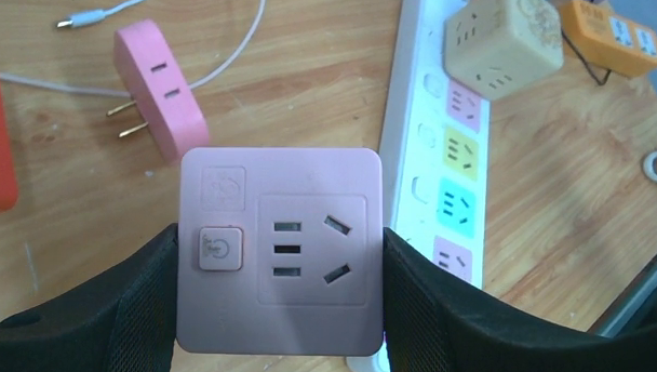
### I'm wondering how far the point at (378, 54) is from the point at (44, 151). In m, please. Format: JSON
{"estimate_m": 0.247}

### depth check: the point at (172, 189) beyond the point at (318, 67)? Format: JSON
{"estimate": false}

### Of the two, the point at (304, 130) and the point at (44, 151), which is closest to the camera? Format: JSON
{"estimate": "point at (44, 151)"}

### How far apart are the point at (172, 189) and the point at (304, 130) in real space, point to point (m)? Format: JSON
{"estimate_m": 0.098}

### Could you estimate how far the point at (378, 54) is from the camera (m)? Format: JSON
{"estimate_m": 0.364}

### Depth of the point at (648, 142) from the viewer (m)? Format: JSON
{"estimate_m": 0.578}

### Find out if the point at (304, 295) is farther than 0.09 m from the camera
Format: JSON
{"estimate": true}

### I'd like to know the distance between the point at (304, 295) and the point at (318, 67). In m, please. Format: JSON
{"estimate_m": 0.230}

